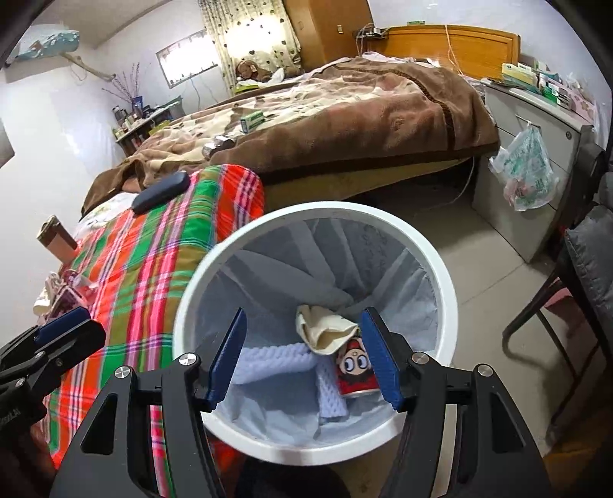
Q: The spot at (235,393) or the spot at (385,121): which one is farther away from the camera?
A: the spot at (385,121)
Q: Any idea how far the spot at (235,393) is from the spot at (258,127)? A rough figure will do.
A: About 82 centimetres, straight-line.
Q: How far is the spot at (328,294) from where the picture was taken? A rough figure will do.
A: 32 centimetres or so.
